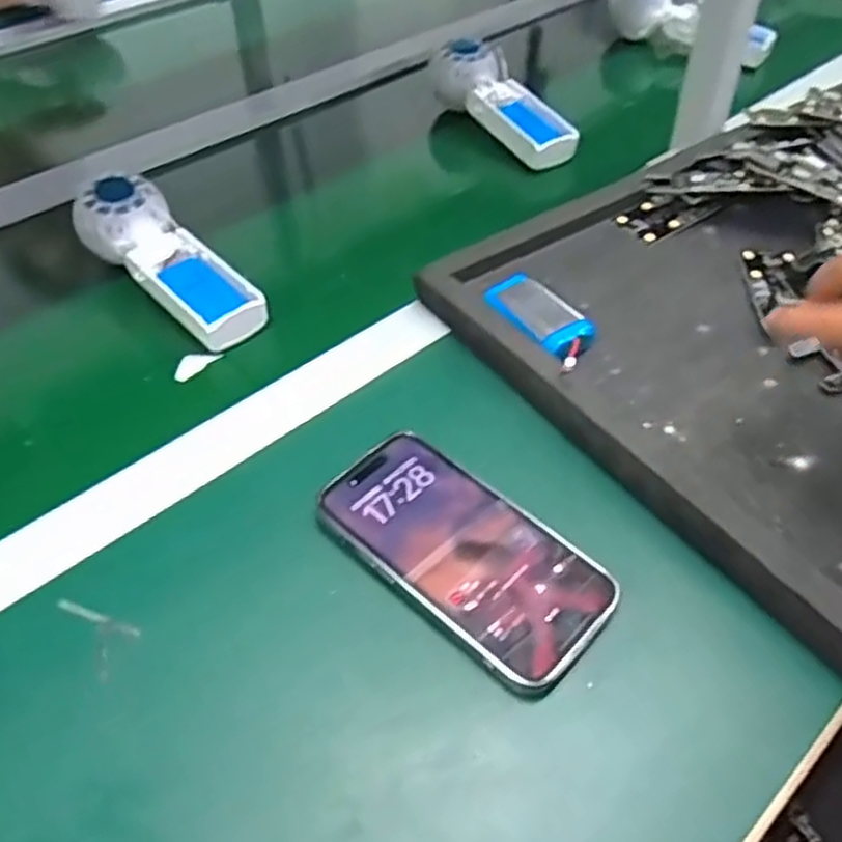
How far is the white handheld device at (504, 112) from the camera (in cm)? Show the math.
Opposite edges: (442, 46), (560, 165)
Real size across the line of sight ≈ 15.0 cm
Size in the image = √((560 − 442)² + (165 − 46)²) = 168 px
Focal length ≈ 780 px
Depth = focal length × real size ÷ size in the image = 780 × 15.0 ÷ 168 = 69.6 cm
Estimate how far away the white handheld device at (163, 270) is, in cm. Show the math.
Opposite edges: (88, 183), (245, 340)
Real size across the line of sight ≈ 15.2 cm
Size in the image = √((245 − 88)² + (340 − 183)²) = 222 px
Depth = focal length × real size ÷ size in the image = 780 × 15.2 ÷ 222 = 53.4 cm
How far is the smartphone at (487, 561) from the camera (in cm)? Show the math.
Opposite edges: (359, 460), (583, 652)
Real size across the line of sight ≈ 14.7 cm
Size in the image = √((583 − 359)² + (652 − 460)²) = 295 px
Depth = focal length × real size ÷ size in the image = 780 × 14.7 ÷ 295 = 38.9 cm
